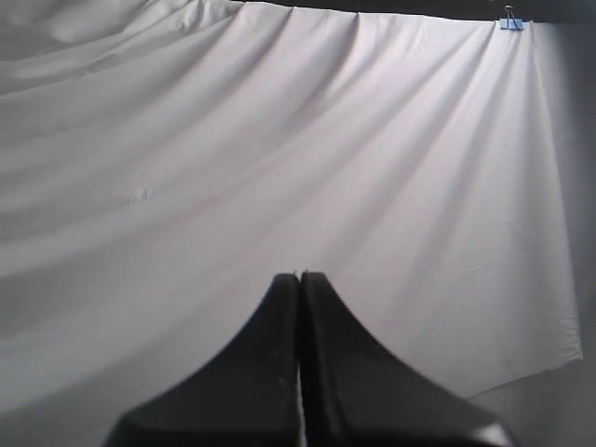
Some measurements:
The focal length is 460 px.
[request] From where this photo was taken, how far away is the point at (x=155, y=426), in m?
[reply] 0.05 m
[request] How far does the camera sit from the blue clip @ (x=510, y=23), in m?
[reply] 1.08 m
[request] Quick check: how far is the point at (x=471, y=155) from the blue clip @ (x=510, y=23), in m?
[reply] 0.34 m
[request] How far is the point at (x=549, y=80) from the point at (x=197, y=148), in m?
[reply] 0.81 m
